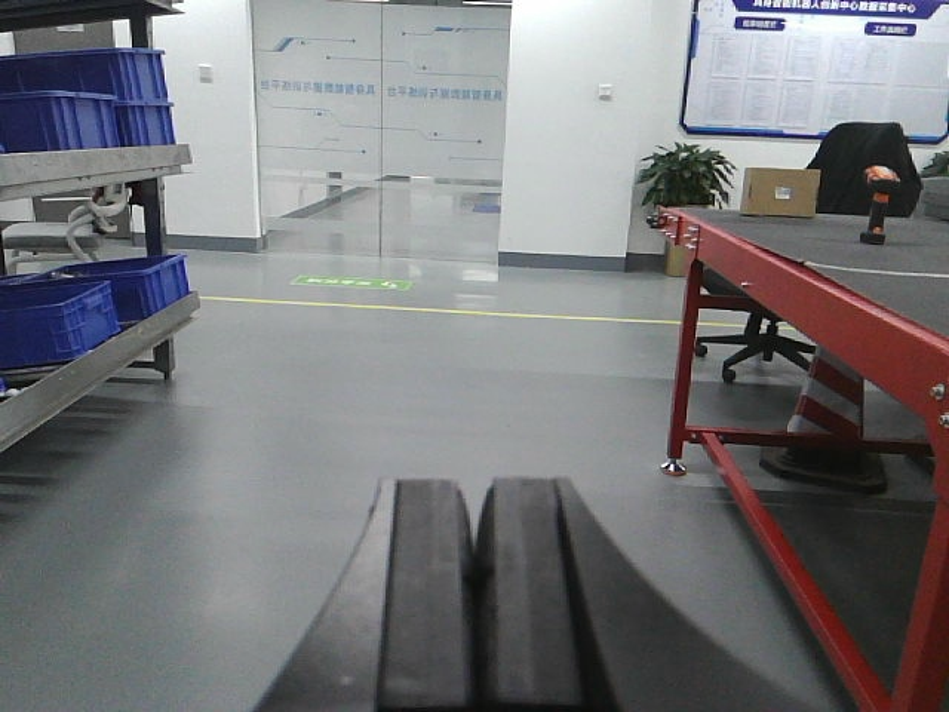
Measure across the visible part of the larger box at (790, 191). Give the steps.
Real size ≈ 22.7 cm
Edges: (744, 190), (816, 193)
Apparent size = √((816 - 744)² + (193 - 190)²) = 72 px
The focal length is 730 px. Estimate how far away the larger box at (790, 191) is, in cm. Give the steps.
Distance from the camera = focal length × real size / apparent size = 730 × 22.7 / 72 = 230.2 cm
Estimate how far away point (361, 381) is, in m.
2.937
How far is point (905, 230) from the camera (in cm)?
214.5
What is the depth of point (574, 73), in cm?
511.6
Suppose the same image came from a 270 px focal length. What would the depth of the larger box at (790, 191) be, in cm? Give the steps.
Distance from the camera = focal length × real size / apparent size = 270 × 22.7 / 72 = 85.1 cm
